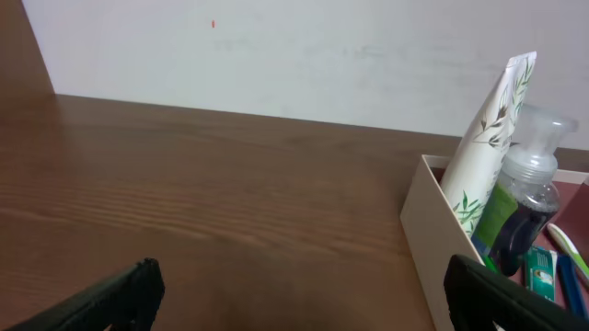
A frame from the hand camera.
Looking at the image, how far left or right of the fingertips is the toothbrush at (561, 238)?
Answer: 0.308 metres to the right, roughly.
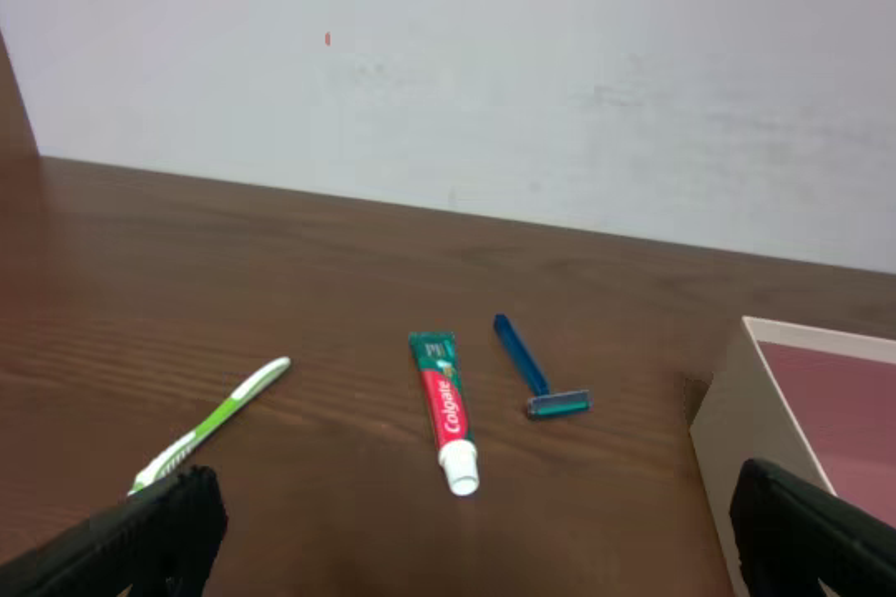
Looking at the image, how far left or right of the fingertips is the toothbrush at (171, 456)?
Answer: 0.159 metres to the left, roughly.
